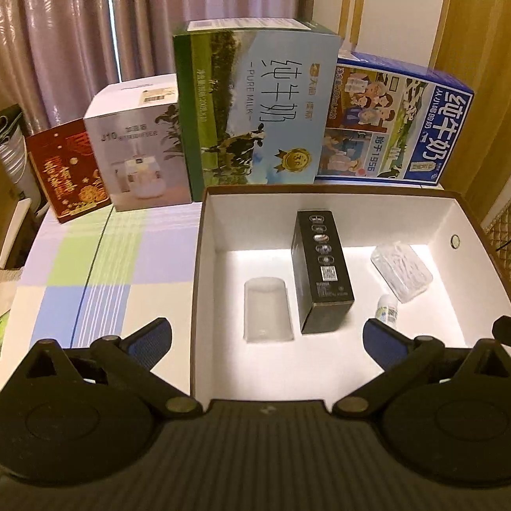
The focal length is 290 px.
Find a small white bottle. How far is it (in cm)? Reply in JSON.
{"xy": [387, 304], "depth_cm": 33.9}
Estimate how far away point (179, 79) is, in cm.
29.9
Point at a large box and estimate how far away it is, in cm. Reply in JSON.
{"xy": [256, 80], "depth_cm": 32.1}
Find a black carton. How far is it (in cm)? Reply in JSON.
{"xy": [322, 279], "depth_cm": 29.3}
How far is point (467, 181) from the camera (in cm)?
70.6
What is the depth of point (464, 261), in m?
0.340
